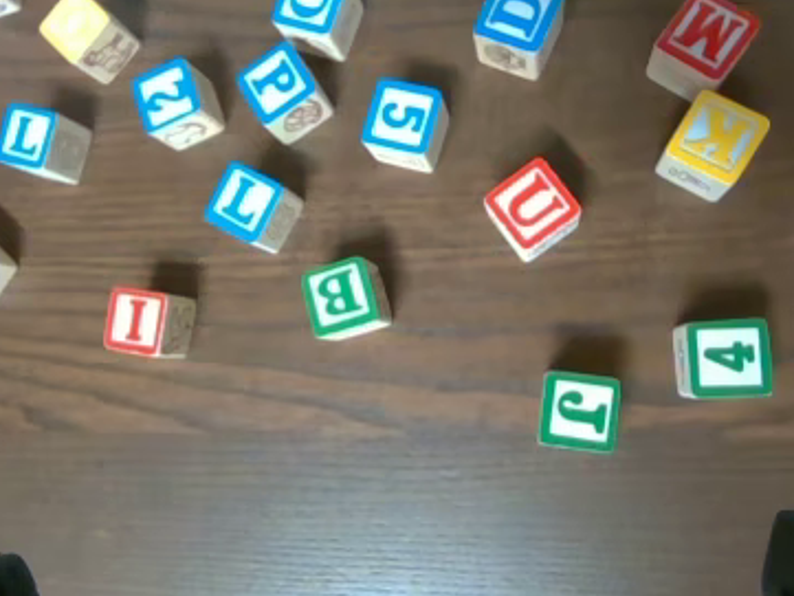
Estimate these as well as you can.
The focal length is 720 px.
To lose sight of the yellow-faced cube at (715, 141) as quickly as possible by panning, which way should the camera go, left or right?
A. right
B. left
B

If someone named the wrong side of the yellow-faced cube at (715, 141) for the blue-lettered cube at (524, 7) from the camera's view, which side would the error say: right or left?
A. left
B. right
B

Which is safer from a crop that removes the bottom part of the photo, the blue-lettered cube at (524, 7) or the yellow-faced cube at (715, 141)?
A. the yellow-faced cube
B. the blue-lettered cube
B

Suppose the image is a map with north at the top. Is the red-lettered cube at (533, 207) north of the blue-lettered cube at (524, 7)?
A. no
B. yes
A

